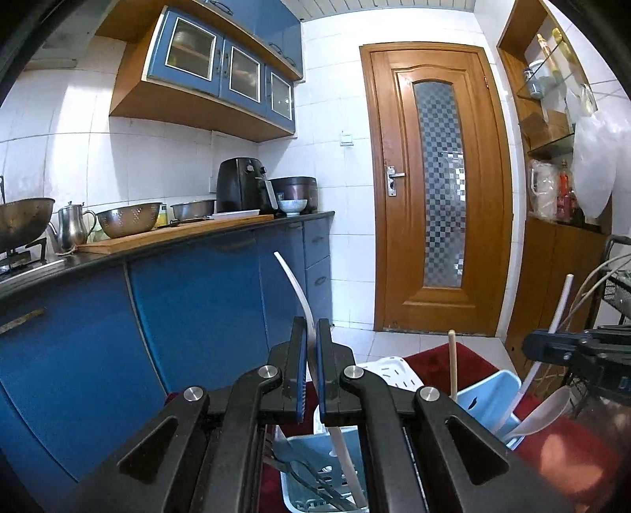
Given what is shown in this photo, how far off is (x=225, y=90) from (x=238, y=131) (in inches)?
17.02

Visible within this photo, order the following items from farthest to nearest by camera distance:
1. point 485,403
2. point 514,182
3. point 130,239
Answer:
point 514,182 → point 130,239 → point 485,403

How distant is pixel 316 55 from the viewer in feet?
4.076

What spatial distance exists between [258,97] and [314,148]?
0.520m

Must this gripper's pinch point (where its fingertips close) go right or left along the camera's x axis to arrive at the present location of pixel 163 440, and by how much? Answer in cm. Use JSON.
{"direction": "left", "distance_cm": 4.5}

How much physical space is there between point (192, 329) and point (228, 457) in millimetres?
601

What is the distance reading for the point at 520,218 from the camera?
1.034 metres

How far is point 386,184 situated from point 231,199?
875mm

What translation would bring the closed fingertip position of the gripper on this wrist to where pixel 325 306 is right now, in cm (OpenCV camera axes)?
(6.8, 23.3, 138.4)

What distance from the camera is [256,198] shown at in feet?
3.515

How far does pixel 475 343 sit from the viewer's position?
1237mm

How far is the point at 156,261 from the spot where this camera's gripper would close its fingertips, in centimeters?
47.3

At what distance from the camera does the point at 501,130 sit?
0.963 meters

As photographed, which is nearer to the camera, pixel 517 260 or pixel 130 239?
pixel 130 239

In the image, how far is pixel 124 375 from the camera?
1.156 feet

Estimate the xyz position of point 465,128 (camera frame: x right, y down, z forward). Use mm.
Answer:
(894, -797, 1065)

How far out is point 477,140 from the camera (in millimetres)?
1055

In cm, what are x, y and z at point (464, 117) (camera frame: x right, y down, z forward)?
(89.4, -87.4, 104.4)

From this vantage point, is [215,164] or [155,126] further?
[215,164]

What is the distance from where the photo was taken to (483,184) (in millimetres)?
1113

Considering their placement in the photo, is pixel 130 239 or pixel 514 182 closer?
pixel 130 239

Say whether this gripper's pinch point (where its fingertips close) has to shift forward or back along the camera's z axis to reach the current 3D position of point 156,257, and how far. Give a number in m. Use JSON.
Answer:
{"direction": "forward", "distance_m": 0.320}

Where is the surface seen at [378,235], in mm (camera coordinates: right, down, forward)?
(382, -169, 1429)

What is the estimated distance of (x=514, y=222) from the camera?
42.33 inches

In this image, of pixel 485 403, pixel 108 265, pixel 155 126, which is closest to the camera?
pixel 485 403

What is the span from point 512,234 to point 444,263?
49.5 cm

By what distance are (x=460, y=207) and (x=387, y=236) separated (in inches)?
19.19
